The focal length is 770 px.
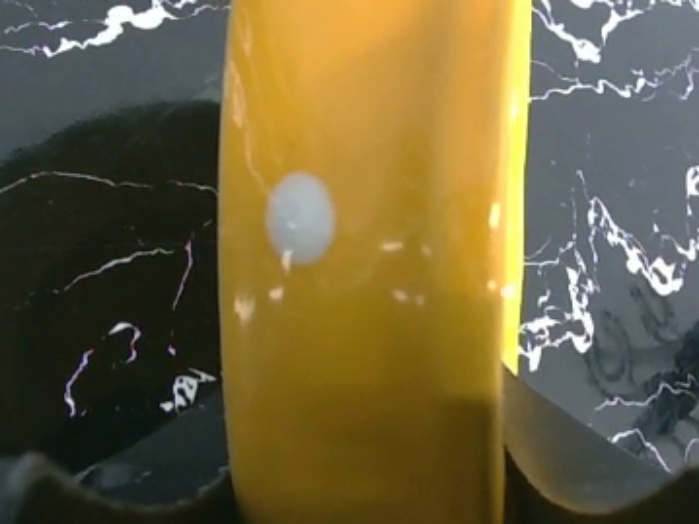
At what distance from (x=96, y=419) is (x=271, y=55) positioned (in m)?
0.071

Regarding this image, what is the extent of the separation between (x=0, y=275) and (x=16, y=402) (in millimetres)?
61

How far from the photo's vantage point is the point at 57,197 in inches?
6.53

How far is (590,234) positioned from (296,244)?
0.240 metres

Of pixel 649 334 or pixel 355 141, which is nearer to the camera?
pixel 355 141

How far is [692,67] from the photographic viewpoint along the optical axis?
0.409m

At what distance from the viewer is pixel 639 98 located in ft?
1.164

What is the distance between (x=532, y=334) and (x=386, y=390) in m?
0.187

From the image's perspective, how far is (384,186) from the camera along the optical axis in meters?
0.072

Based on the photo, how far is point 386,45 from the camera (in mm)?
72

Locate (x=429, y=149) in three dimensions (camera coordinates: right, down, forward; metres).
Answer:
(0.008, -0.011, 0.072)

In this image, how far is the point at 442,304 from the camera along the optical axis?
2.90 inches

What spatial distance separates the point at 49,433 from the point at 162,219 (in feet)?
0.269

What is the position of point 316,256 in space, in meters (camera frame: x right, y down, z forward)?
(-0.003, -0.001, 0.075)

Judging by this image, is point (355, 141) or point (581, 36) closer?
point (355, 141)

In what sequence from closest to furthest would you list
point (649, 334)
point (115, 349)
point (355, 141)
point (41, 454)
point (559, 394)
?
point (355, 141), point (41, 454), point (115, 349), point (559, 394), point (649, 334)

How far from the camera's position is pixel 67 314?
6.29 inches

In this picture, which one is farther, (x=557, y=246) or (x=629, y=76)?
(x=629, y=76)

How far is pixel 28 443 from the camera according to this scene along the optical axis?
0.098 m

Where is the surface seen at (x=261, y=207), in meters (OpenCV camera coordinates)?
(-0.009, -0.006, 0.077)

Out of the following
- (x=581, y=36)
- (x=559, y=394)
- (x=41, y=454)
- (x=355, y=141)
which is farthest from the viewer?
(x=581, y=36)

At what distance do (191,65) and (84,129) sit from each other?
37mm

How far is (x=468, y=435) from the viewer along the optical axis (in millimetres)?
77
